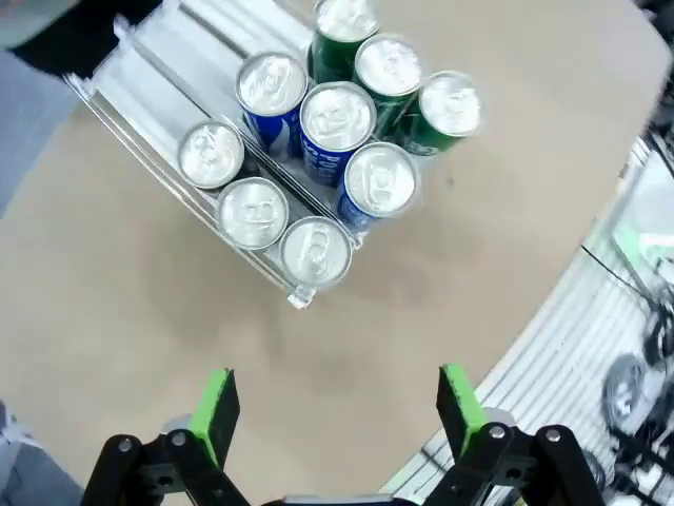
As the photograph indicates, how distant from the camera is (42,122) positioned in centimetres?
116.4

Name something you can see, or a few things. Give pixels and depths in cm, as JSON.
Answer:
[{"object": "cans", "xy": [337, 116], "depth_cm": 24.7}]

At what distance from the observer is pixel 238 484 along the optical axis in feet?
1.30

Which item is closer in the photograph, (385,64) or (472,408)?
(472,408)

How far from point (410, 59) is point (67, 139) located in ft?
1.31

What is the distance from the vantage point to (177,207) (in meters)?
0.38

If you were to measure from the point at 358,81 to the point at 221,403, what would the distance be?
0.23m

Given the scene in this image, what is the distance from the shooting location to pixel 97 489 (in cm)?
6.9

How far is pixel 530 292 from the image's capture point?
0.42m

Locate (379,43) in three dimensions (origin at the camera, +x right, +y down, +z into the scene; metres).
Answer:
(0.030, -0.156, 0.249)

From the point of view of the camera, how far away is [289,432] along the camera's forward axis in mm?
398

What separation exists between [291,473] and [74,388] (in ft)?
0.96

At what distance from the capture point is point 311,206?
38.0 cm

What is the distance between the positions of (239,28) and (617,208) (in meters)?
0.69

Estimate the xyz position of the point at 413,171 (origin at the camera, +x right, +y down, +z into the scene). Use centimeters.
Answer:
(5.1, -5.8, 25.4)

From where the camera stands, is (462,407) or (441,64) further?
(441,64)

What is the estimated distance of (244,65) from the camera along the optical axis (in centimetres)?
24.2

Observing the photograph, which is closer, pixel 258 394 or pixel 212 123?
pixel 212 123
